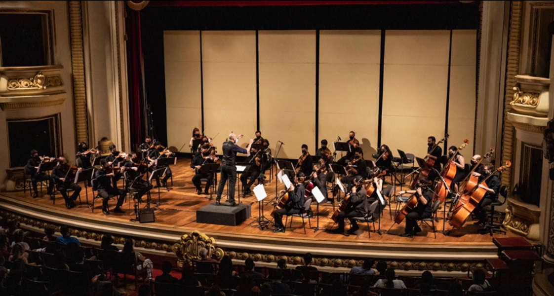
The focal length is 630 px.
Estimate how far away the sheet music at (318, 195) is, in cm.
1068.8
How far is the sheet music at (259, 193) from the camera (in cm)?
1068.8
